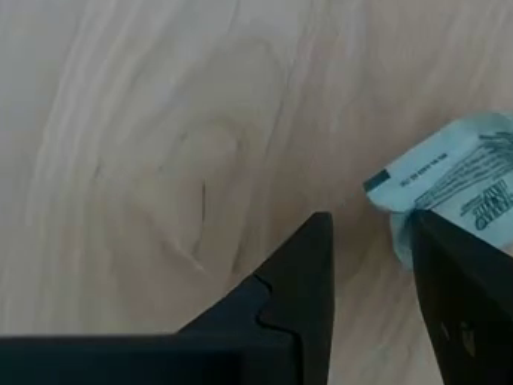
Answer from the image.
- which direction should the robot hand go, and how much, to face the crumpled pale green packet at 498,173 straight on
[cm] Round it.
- 3 cm right and 1 cm up to line up with the crumpled pale green packet at 498,173.
